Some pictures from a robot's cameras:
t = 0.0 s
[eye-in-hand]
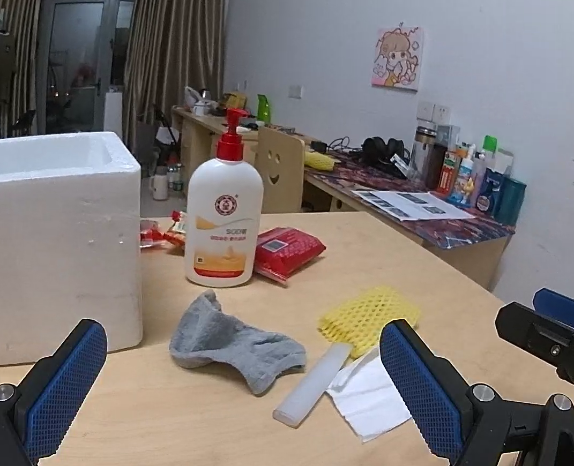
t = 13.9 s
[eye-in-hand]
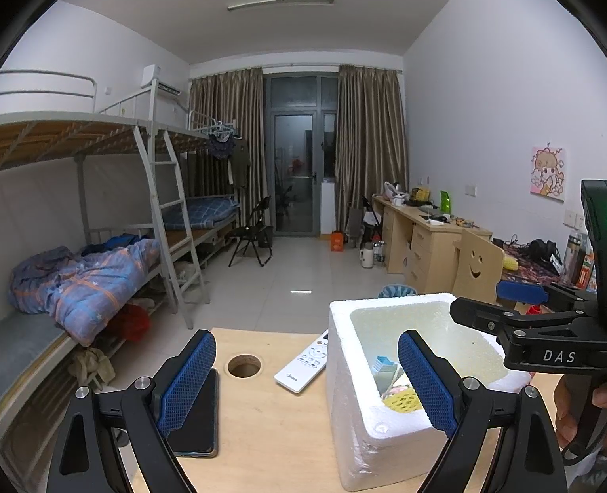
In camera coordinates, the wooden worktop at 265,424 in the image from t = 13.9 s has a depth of 26.3 centimetres.
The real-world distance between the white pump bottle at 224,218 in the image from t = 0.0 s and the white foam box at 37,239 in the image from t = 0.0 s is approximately 19.2 centimetres.
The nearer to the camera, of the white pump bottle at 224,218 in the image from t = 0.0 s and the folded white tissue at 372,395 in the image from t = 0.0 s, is the folded white tissue.
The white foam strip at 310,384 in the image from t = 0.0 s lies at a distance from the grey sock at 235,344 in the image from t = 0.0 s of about 7.4 centimetres.
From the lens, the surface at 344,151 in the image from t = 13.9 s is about 326.7 centimetres away.
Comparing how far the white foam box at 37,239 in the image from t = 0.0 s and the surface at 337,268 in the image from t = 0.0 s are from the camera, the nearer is the white foam box at 37,239 in the image from t = 0.0 s.
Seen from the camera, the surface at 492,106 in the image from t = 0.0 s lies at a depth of 95.6 centimetres.
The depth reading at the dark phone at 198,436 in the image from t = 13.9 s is 22.0 centimetres.
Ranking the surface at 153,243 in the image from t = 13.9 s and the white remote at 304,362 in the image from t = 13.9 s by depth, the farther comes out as the surface at 153,243 in the image from t = 13.9 s.
